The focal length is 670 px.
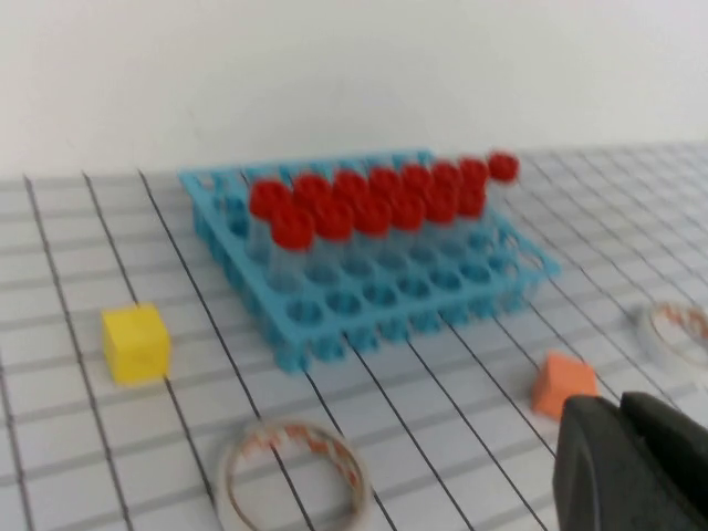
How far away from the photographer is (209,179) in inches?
24.26

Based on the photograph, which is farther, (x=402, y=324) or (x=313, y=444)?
(x=402, y=324)

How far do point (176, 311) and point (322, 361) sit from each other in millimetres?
126

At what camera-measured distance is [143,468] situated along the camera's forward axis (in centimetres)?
42.9

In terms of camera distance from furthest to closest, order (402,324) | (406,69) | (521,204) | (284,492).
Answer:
1. (521,204)
2. (406,69)
3. (402,324)
4. (284,492)

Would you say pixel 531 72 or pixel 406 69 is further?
pixel 531 72

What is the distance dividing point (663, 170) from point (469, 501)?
67.7 cm

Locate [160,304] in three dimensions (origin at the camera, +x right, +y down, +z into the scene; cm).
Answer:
(-15.9, 2.6, 54.9)

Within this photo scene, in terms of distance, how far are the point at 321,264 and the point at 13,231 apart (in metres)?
0.274

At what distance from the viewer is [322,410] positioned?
500mm

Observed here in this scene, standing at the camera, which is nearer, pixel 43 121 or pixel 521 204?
pixel 43 121

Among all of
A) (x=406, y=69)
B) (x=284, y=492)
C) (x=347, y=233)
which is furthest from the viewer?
(x=406, y=69)

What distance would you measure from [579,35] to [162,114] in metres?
0.483

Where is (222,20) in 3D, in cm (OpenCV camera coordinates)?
(-12.1, -22.9, 61.3)

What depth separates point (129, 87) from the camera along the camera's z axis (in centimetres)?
62.6

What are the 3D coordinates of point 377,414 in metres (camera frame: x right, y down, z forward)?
(0.016, 0.107, 0.510)

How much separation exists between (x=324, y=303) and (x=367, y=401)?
0.084 m

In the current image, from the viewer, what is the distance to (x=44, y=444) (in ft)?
1.401

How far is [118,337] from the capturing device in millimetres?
459

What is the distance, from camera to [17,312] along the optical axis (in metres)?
0.507

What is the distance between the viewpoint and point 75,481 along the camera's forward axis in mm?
411

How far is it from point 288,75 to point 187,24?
0.358ft

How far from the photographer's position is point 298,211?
47.8 cm
